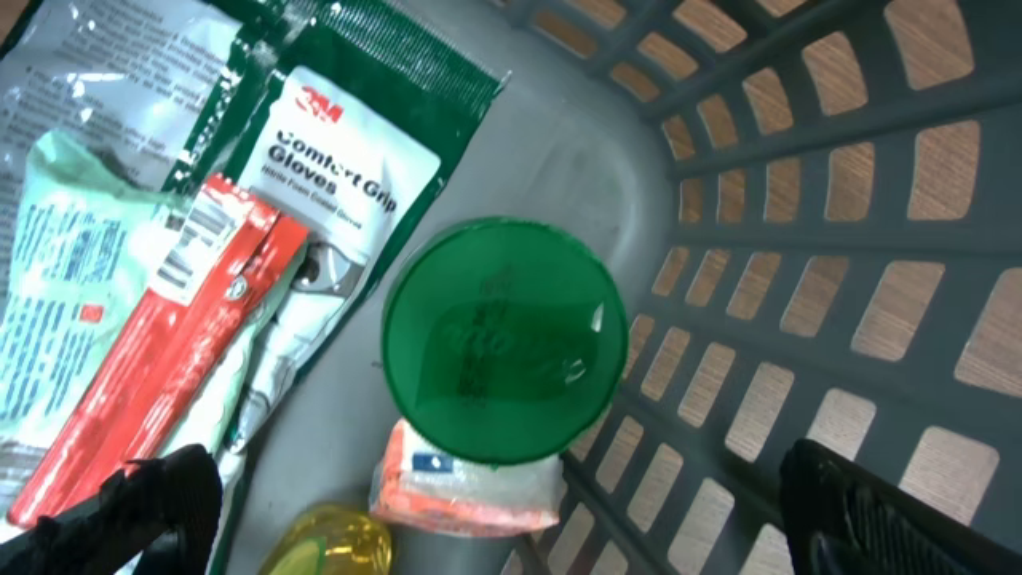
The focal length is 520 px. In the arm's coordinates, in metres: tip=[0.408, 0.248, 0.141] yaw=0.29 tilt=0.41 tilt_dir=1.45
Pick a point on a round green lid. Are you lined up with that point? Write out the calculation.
Round green lid: at (505, 333)
Spot straight below the gripper: (485, 409)
Error right in the image ≈ 0.005 m
Error up in the image ≈ 0.019 m
Image right, in the arm's axes = (cos(yaw), sin(yaw)) = (cos(0.29), sin(0.29)) = (0.958, 0.286)
Image up, in the arm's axes = (-sin(yaw), cos(yaw)) = (-0.286, 0.958)
Move = error right × image right + error up × image up = 0.005 × (0.958, 0.286) + 0.019 × (-0.286, 0.958) = (-0.001, 0.020) m
New position = tip + move = (0.408, 0.248) + (-0.001, 0.020) = (0.407, 0.268) m
Length of the move = √((-0.001)² + 0.020²) = 0.02002 m
Lined up (within 0.02 m)? 0.02002 ≥ 0.02, so no
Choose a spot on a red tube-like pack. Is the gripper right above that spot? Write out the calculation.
Red tube-like pack: at (240, 241)
Spot straight below the gripper: (485, 409)
Error right in the image ≈ -0.072 m
Error up in the image ≈ 0.042 m
Image right, in the arm's axes = (cos(yaw), sin(yaw)) = (cos(0.29), sin(0.29)) = (0.958, 0.286)
Image up, in the arm's axes = (-sin(yaw), cos(yaw)) = (-0.286, 0.958)
Move = error right × image right + error up × image up = -0.072 × (0.958, 0.286) + 0.042 × (-0.286, 0.958) = (-0.081, 0.020) m
New position = tip + move = (0.408, 0.248) + (-0.081, 0.020) = (0.327, 0.268) m
Length of the move = √((-0.081)² + 0.020²) = 0.083 m
Lined up (within 0.02 m)? 0.083 ≥ 0.02, so no
